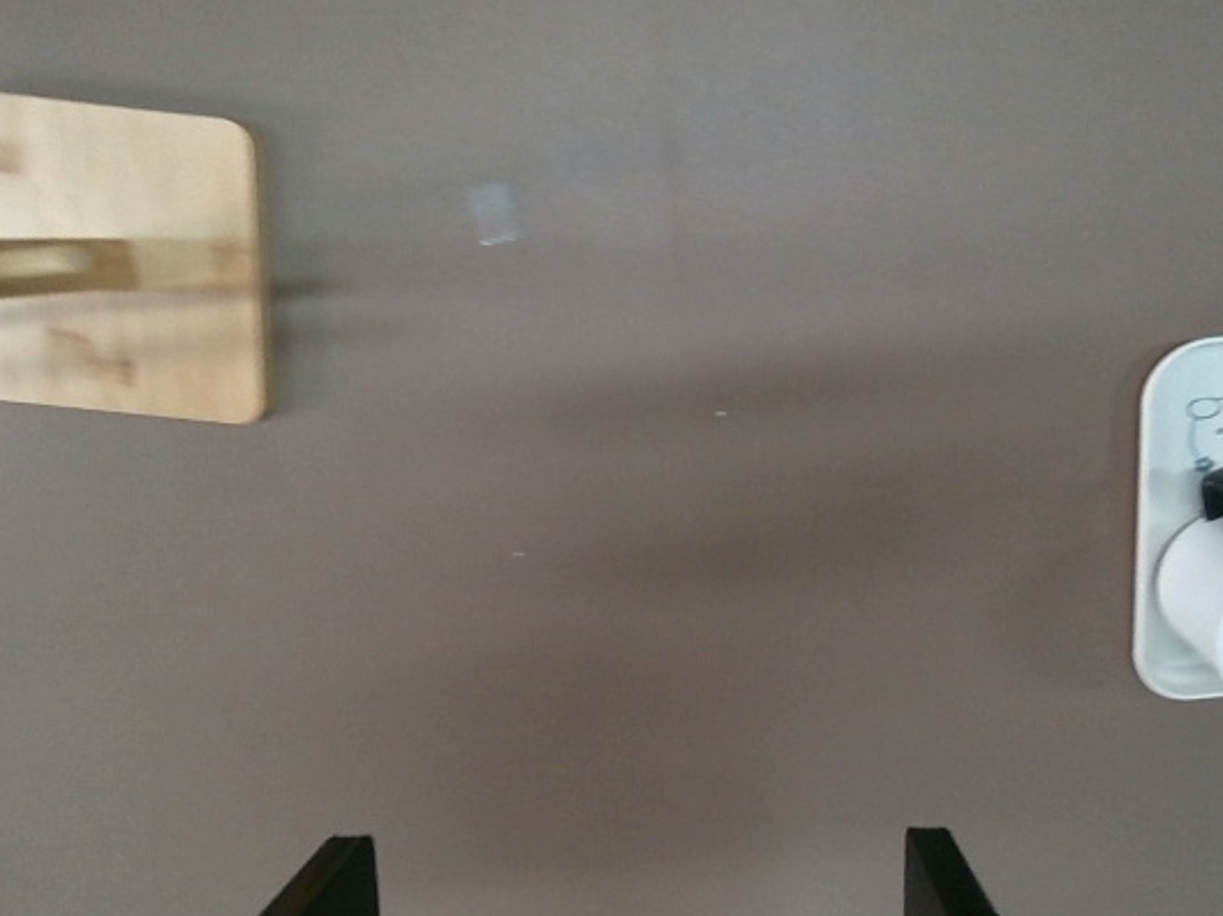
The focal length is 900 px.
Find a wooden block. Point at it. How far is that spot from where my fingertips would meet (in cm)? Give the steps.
Where the fingertips would meet: at (646, 853), depth ≈ 16.4 cm
Wooden block: at (149, 181), depth ≈ 46.6 cm
Forward = object depth - fingertip depth = 46.6 - 16.4 = 30.2 cm
Right of the fingertips ≈ -28.0 cm
Down from the fingertips ≈ -23.7 cm
Distance = sqrt(forward^2 + right^2 + down^2) = sqrt(30.2^2 + (-28.0)^2 + (-23.7)^2) = 47.5 cm
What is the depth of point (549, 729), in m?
0.564
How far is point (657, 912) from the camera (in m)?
0.603
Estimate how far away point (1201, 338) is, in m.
0.484
